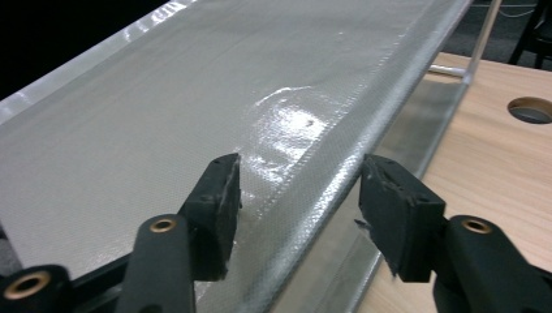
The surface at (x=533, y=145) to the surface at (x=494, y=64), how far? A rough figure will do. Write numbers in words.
sixteen centimetres
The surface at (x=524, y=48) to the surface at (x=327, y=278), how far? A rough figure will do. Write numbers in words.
one hundred centimetres
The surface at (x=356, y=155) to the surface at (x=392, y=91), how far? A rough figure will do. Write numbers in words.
six centimetres
